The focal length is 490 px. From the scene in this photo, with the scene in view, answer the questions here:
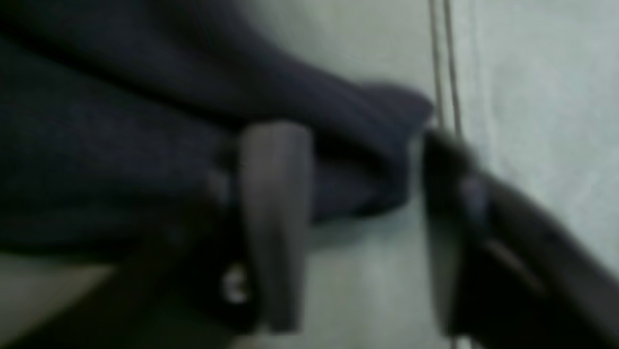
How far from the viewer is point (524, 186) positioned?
0.623 feet

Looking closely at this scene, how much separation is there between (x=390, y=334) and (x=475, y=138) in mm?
85

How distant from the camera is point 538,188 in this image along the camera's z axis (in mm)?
189

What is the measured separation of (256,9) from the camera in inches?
8.55

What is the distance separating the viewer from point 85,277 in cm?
17.4

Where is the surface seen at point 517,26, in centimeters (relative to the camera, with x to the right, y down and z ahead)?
(8.9, -6.3, 20.4)

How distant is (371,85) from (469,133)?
0.148 feet

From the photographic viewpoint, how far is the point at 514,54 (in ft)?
0.661

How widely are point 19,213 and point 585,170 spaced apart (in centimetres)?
20.8

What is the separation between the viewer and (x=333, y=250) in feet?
0.633

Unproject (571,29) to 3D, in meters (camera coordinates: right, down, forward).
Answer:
(0.112, -0.062, 0.201)

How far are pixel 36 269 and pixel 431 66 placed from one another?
16.6 cm

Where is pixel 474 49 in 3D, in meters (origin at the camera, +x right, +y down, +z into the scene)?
(0.070, -0.052, 0.204)

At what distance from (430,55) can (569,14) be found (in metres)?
0.063

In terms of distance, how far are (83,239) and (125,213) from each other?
17mm

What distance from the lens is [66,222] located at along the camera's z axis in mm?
171

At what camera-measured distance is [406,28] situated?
209mm

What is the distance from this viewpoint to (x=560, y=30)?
202 millimetres
